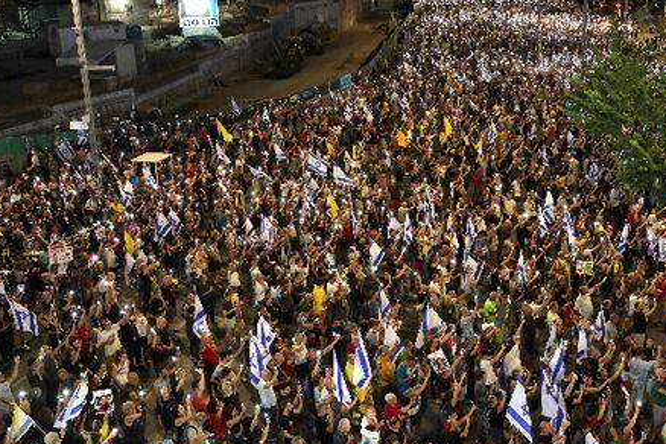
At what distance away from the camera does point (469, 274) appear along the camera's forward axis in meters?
14.7

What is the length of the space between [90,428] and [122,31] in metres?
38.7

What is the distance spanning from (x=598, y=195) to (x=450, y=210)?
4.20 meters

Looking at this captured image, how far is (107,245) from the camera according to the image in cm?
1750

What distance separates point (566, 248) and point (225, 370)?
7.58 m

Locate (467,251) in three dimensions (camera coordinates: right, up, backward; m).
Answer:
(2.55, -0.56, -15.71)

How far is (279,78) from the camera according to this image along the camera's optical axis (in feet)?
169

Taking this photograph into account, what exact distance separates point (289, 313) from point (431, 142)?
12619 mm

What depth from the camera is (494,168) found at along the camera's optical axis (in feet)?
74.7

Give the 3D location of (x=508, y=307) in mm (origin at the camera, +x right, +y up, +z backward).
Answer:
(3295, -1615, -15479)

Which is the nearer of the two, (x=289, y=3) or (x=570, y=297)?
(x=570, y=297)

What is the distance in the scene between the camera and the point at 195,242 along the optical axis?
1767 cm

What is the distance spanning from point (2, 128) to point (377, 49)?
3307 cm

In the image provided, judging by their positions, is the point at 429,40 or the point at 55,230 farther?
the point at 429,40

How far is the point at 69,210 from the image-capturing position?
20.0 meters

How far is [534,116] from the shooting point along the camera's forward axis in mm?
28411

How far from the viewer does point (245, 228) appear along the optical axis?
18.1 m

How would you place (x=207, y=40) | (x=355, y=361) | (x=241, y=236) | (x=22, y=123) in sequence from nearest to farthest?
(x=355, y=361)
(x=241, y=236)
(x=22, y=123)
(x=207, y=40)

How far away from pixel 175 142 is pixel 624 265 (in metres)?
15.6

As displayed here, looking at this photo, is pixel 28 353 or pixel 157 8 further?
pixel 157 8

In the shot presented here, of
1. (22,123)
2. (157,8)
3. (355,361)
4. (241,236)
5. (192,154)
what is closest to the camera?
(355,361)

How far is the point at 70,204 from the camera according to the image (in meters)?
20.4

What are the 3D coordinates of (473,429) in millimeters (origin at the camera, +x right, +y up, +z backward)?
(2010, -2965, -11836)
